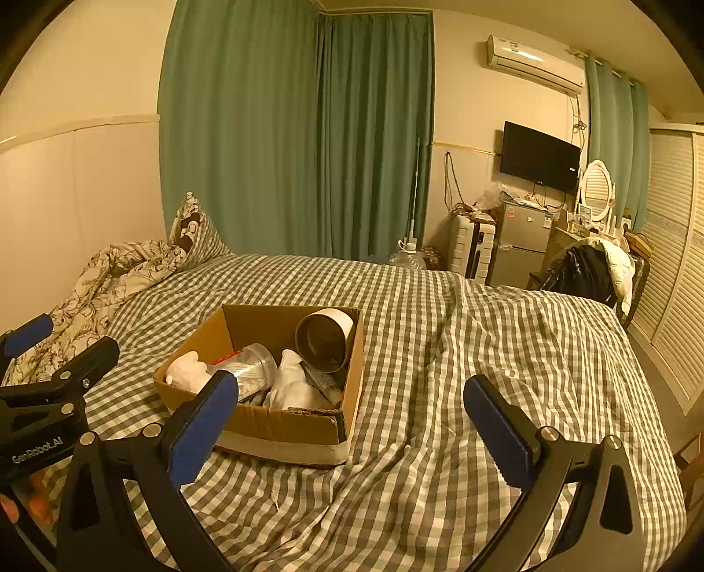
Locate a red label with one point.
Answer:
[226,357]

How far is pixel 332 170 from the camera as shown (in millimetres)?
2176

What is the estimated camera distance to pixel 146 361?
12.96 inches

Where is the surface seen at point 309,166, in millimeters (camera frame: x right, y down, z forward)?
(-344, -1063, 2047)

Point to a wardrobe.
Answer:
[676,265]

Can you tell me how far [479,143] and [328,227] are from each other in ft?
4.99

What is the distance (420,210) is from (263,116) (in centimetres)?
144.0

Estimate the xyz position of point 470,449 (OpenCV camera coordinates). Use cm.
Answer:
(12.5, 16.2, 23.1)

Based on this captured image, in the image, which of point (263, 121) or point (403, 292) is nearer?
point (403, 292)

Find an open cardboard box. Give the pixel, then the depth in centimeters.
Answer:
(280, 424), 21.9 centimeters

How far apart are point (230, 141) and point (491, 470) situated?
1.44 m

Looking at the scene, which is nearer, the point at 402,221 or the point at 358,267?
the point at 358,267

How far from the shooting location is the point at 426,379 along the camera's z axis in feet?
1.18

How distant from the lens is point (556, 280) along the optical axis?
1074 millimetres

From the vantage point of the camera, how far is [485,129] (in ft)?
5.52

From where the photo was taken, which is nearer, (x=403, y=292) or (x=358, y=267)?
(x=403, y=292)

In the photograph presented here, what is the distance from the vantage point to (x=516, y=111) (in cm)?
151.2

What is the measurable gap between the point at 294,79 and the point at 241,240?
125.6 centimetres

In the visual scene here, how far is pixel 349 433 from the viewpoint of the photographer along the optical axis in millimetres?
249

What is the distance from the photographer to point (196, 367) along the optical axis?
262 mm
